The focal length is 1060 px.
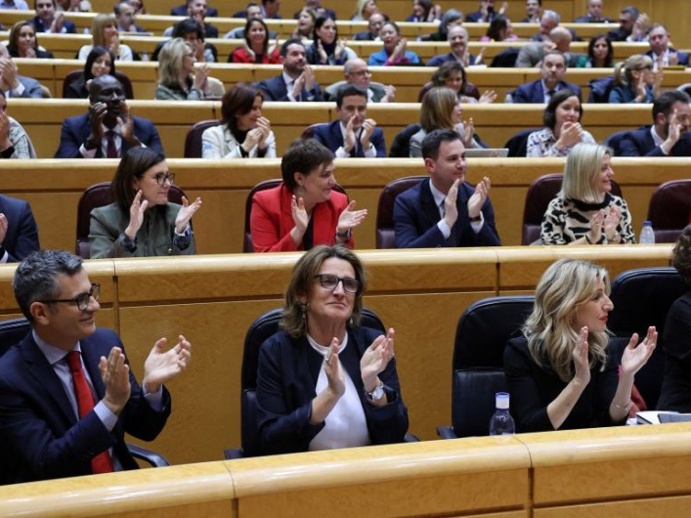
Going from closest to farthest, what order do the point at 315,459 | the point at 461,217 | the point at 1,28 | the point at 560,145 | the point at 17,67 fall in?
1. the point at 315,459
2. the point at 461,217
3. the point at 560,145
4. the point at 17,67
5. the point at 1,28

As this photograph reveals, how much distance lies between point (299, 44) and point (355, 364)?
198 inches

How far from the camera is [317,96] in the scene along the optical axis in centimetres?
743

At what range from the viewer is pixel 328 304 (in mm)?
2865

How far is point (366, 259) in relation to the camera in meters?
3.51

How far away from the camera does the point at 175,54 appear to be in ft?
22.9

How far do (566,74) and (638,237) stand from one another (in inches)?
140

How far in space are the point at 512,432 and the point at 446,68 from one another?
180 inches

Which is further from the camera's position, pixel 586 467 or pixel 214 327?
pixel 214 327

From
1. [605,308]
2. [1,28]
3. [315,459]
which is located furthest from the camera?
[1,28]

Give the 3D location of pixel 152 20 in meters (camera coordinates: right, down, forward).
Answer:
(-2.02, -2.50, 11.19)

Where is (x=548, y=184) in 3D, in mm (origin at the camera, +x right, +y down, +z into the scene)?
(904, -333, 4685)

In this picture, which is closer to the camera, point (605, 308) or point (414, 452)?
point (414, 452)

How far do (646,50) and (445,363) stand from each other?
7469mm

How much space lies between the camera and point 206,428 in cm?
347

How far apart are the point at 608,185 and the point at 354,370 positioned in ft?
6.41

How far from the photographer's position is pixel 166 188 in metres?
4.11

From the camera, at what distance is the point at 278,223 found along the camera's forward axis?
434 centimetres

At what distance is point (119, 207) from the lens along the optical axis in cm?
412

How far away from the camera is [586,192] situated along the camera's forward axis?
4.34 meters

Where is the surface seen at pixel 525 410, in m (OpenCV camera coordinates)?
(0.50, 0.42, 2.91)

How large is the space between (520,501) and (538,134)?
13.9ft

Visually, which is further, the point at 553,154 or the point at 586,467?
the point at 553,154
